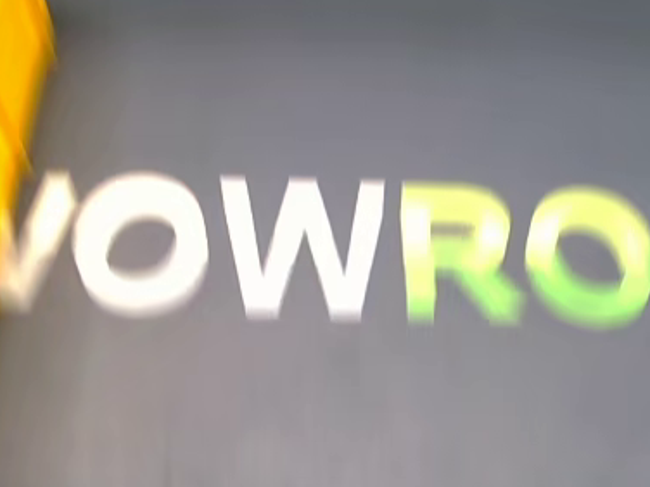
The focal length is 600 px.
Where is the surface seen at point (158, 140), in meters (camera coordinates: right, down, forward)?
(-0.059, -0.036, 0.213)

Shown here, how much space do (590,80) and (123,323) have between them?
0.196 metres

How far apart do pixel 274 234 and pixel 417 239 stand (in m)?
0.049

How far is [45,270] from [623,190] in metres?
0.200

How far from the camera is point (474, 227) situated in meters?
0.211

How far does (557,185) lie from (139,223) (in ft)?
0.481

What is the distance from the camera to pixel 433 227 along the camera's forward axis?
0.687 ft

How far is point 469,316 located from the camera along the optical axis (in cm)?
19.7

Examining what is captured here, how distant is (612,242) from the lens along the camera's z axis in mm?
214

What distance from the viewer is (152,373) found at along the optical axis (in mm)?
178

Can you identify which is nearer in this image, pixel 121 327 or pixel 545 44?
pixel 121 327

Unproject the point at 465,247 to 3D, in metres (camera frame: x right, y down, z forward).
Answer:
(0.048, 0.002, 0.207)

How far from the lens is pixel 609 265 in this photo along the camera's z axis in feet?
0.688

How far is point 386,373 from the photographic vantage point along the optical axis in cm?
18.5

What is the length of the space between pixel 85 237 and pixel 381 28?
139 mm

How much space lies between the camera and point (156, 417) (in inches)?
6.77

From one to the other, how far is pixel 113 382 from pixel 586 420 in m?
0.145

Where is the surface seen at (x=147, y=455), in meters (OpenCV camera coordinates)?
(-0.051, 0.061, 0.167)

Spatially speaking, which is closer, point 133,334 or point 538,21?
point 133,334

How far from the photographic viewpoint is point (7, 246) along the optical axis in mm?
190
